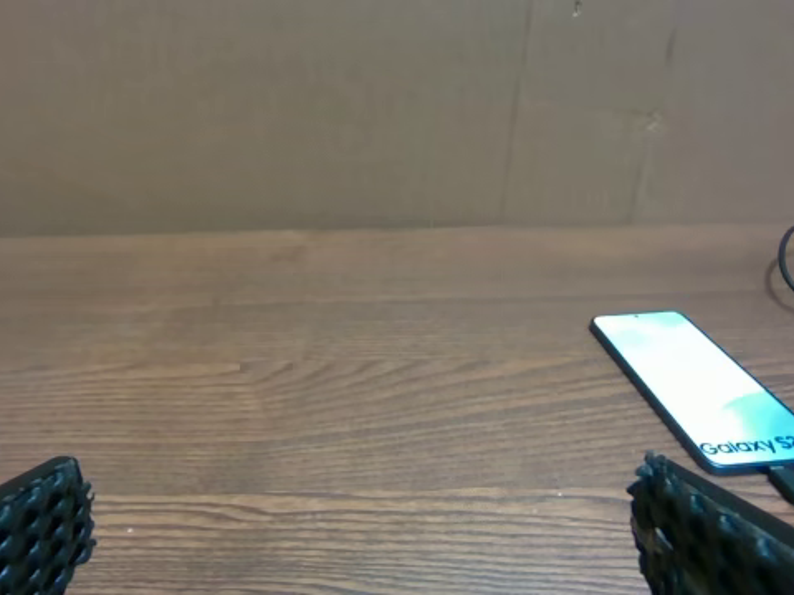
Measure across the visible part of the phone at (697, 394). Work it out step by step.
Actual size ≈ 14.9 cm
Opposite edges: (609, 316), (777, 465)
Apparent size = √((777 - 609)² + (465 - 316)²) = 225 px
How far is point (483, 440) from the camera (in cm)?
33.1
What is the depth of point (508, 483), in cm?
30.2
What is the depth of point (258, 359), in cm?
40.8
